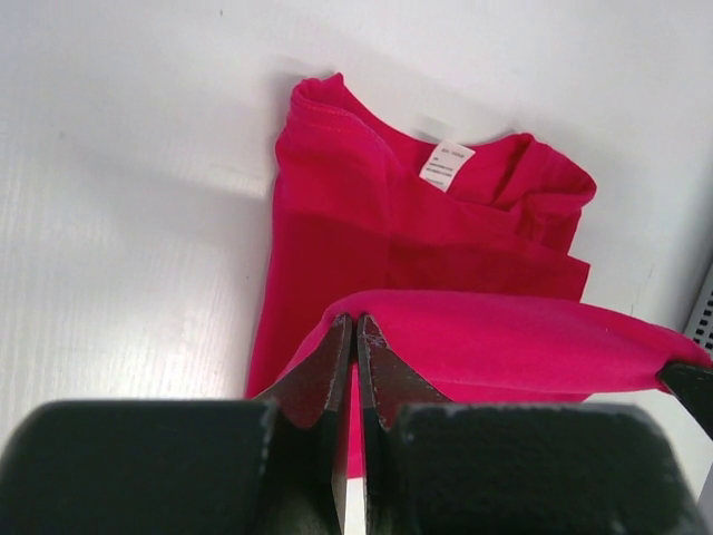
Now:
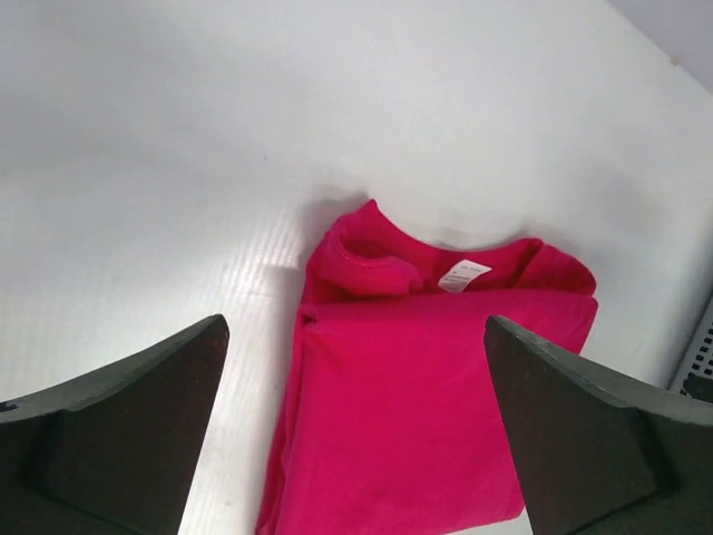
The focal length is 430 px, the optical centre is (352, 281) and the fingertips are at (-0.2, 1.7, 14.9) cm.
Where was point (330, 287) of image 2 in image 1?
[297, 159]
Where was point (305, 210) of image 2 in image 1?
[268, 81]
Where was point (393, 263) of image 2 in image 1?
[362, 124]
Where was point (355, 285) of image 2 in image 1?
[323, 149]
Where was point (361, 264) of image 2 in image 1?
[325, 111]
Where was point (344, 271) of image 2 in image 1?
[309, 125]
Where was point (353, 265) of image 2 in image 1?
[317, 114]
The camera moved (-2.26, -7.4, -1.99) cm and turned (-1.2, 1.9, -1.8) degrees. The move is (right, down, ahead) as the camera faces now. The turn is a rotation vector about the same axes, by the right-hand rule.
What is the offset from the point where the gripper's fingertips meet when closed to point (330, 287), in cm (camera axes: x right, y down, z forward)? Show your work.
In image 1: (297, 159)
Lens distortion: small
With the camera's turn undone = (297, 159) rotated by (1.2, -1.9, 1.8) degrees = (286, 147)
Parallax in y = 147 − 287 = -140 px
Pixels from centre = 147 − 281 = -134 px
Depth = (focal length × move down − pixels from centre × move ahead) ÷ parallax = (430 × (-7.4) − (-134) × (-1.99)) ÷ (-140) = (-3182 − 266.66) ÷ (-140) = -3448.66 ÷ (-140) = 24.6 cm
Right of the camera = (x − centre x) × depth ÷ focal length = (330 − 352) × 24.6 ÷ 430 = -1.3 cm
Down from the camera = (y − centre y) × depth ÷ focal length = (287 − 281) × 24.6 ÷ 430 = 0.3 cm
Offset = (right, down, depth) − fingertips = (-1.3, 0.3, 24.6) − (-0.2, 1.7, 14.9) = (-1.1, -1.4, 9.7) cm
If I closed now, would that point be between the fingertips? no
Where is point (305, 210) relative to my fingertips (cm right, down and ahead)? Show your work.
In image 1: (268, 81)
Lens distortion: small
With the camera's turn undone = (268, 81) rotated by (1.2, -1.9, 1.8) degrees = (259, 66)
Parallax in y = 66 − 210 = -144 px
Pixels from centre = 66 − 281 = -215 px
Depth = (focal length × move down − pixels from centre × move ahead) ÷ parallax = (430 × (-7.4) − (-215) × (-1.99)) ÷ (-144) = (-3182 − 427.85) ÷ (-144) = -3609.85 ÷ (-144) = 25.1 cm
Right of the camera = (x − centre x) × depth ÷ focal length = (305 − 352) × 25.1 ÷ 430 = -2.7 cm
Down from the camera = (y − centre y) × depth ÷ focal length = (210 − 281) × 25.1 ÷ 430 = -4.1 cm
Offset = (right, down, depth) − fingertips = (-2.7, -4.1, 25.1) − (-0.2, 1.7, 14.9) = (-2.5, -5.8, 10.2) cm
If I closed now, would that point be between the fingertips? no
